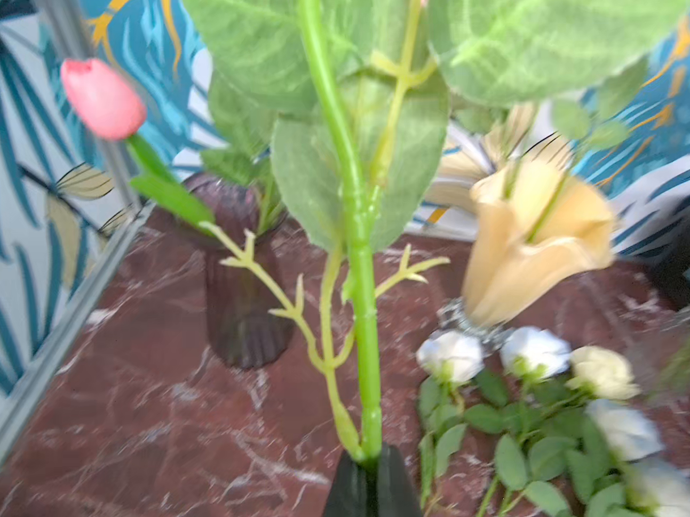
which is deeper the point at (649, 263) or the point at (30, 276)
point at (649, 263)
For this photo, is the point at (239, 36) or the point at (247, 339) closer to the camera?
point at (239, 36)
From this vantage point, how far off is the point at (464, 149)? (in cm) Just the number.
55.4
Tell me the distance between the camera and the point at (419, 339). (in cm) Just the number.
50.3
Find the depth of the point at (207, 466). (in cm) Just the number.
38.3
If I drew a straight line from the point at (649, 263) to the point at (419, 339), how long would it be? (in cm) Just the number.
51.6
